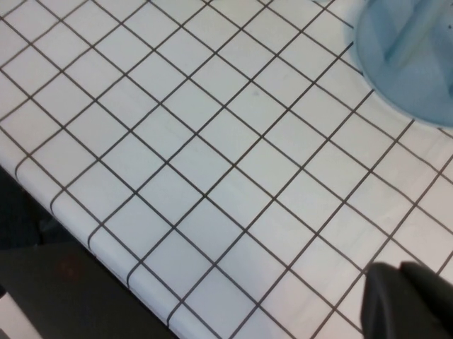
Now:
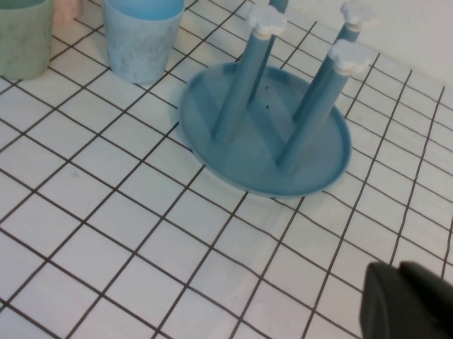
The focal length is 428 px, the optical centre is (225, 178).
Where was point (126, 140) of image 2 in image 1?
[301, 62]
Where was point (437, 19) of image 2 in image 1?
out of view
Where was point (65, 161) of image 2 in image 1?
[248, 80]
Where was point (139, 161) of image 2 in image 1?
[311, 83]
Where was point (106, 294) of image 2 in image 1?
[277, 198]
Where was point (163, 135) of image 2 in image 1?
[335, 57]
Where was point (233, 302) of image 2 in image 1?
[385, 222]
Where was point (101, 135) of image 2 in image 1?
[279, 55]
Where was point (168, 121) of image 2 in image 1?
[342, 41]
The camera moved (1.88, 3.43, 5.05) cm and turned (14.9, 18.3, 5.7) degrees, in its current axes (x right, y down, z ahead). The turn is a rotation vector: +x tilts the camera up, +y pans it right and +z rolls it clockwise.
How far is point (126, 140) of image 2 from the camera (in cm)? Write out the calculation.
Same point in image 1: (301, 62)
Lens distortion: small
Corrected for the turn = (301, 62) rotated by (-14.9, -18.3, -5.7) degrees = (156, 177)
Shift in y = 177 - 140 = 37 px
Pixels from centre = 177 - 178 = -1 px
Depth = (focal length × move down - pixels from centre × move ahead) / shift = (428 × 3.43 - (-1) × 5.05) / 37 = (1468.04 - (-5.05)) / 37 = 1473.09 / 37 = 39.8 cm
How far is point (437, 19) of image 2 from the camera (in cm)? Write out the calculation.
Same point in image 1: out of view, so can't triangulate
Estimated depth ≈ 52.6 cm
